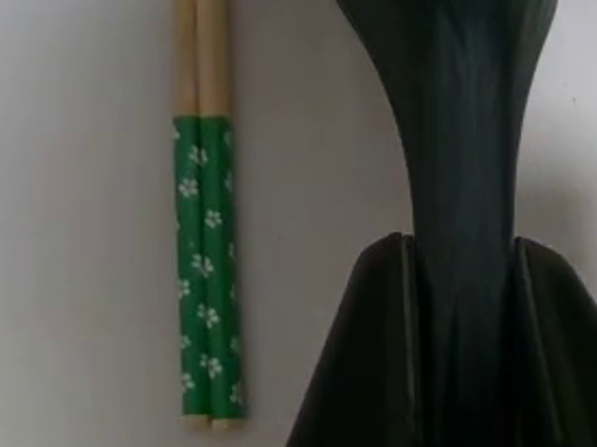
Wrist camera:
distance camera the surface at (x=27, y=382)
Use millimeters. about 194 millimeters
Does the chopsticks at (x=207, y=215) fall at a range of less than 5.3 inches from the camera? no
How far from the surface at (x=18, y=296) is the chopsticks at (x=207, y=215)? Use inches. about 2.2 inches
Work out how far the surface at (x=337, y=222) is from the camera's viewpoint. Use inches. about 7.1 inches
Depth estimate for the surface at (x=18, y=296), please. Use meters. about 0.195 meters
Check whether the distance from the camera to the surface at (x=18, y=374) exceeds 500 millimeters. no
